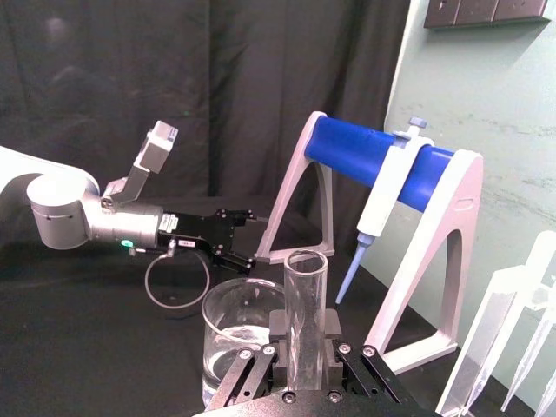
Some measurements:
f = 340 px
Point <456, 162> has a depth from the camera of 0.340m.
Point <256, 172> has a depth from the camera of 0.946m.
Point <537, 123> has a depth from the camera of 0.646m.
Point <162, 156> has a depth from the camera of 0.360m.
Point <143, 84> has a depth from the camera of 0.756m.
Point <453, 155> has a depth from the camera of 0.354m.
